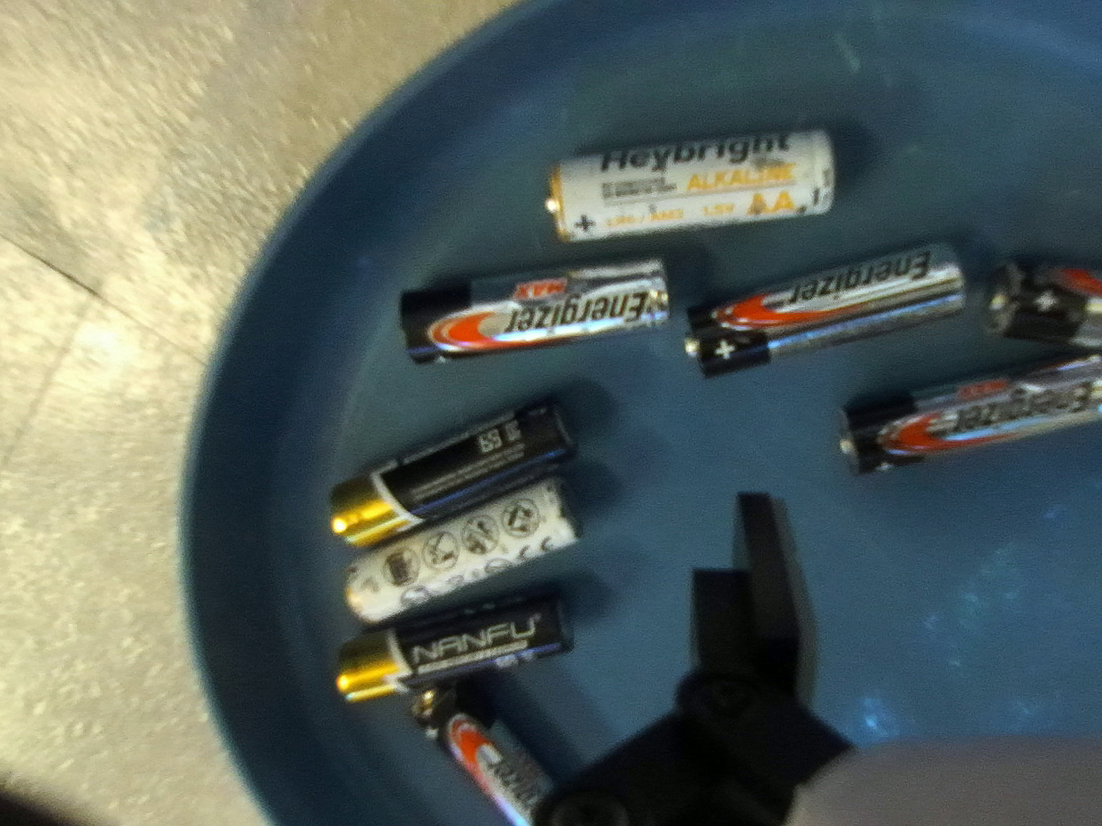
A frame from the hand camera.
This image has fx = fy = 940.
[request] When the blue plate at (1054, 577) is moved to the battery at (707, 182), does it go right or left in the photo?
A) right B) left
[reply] B) left
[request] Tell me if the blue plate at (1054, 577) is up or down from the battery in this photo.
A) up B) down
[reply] B) down
